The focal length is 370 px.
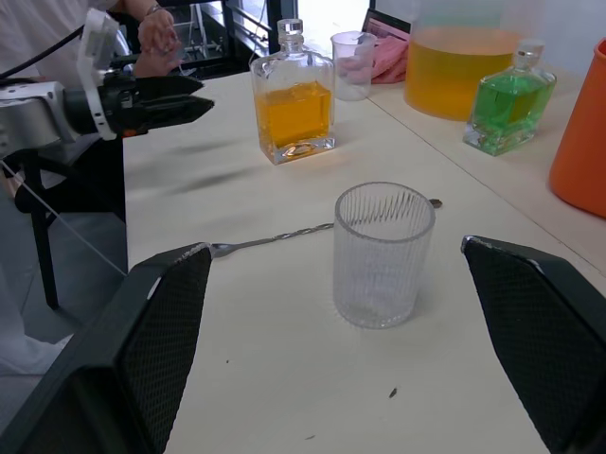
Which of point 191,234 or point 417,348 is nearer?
point 417,348

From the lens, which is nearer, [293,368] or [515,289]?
[515,289]

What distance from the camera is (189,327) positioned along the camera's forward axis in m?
0.09

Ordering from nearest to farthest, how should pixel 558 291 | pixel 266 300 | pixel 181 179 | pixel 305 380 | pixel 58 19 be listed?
pixel 558 291 → pixel 305 380 → pixel 266 300 → pixel 181 179 → pixel 58 19

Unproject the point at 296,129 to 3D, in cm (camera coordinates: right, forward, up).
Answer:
(-0.7, 45.8, 11.6)

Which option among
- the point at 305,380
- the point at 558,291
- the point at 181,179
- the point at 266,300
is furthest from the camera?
the point at 181,179

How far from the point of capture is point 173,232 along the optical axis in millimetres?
377

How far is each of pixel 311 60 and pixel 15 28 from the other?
73.4 centimetres

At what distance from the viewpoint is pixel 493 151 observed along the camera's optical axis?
1.558ft

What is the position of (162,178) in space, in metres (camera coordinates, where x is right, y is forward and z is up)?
(-0.171, 0.452, 0.055)

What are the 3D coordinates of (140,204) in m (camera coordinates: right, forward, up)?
(-0.180, 0.411, 0.020)

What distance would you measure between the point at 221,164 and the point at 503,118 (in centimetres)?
35.8

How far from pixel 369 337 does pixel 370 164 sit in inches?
9.92

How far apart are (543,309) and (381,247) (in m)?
0.16

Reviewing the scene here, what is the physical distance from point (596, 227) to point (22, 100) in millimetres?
571

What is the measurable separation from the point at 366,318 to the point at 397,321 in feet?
0.08

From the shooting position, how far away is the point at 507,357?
0.08 meters

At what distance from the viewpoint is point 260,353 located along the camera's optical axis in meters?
0.28

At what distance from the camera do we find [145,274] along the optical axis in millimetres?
71

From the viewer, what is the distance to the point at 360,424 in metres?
0.23

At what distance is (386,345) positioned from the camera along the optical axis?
0.914 ft

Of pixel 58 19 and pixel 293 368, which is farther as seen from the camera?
pixel 58 19

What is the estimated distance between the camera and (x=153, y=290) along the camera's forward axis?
0.220ft
